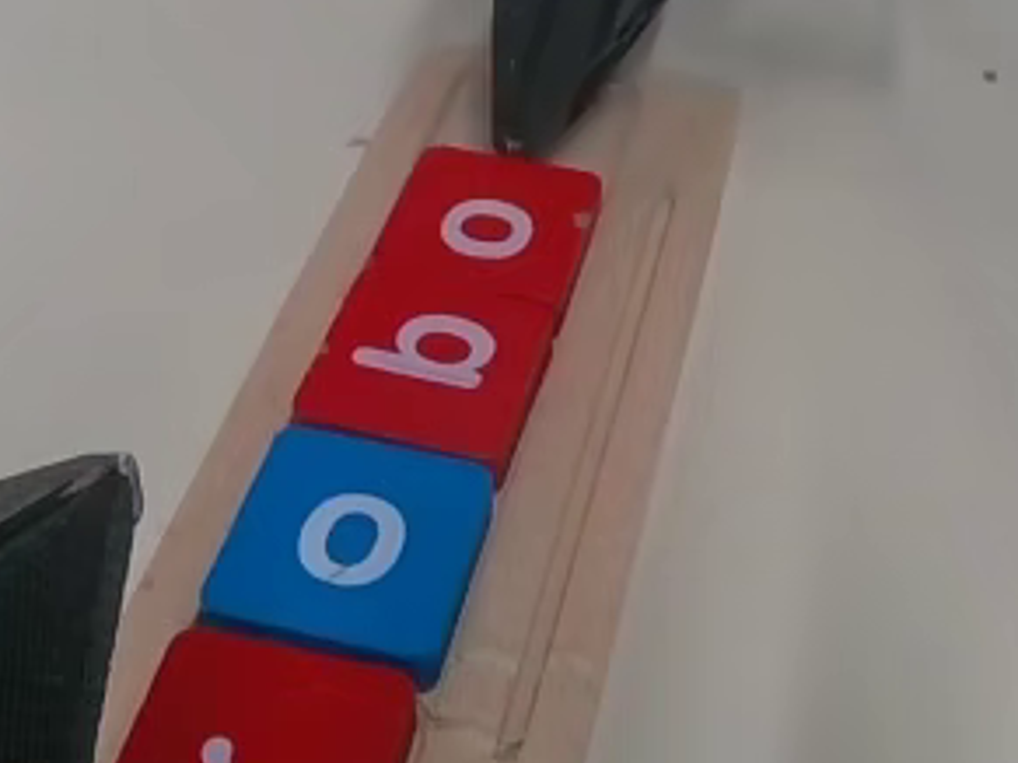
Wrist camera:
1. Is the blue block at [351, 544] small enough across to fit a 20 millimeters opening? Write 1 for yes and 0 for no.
0
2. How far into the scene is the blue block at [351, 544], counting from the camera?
About 0.18 meters
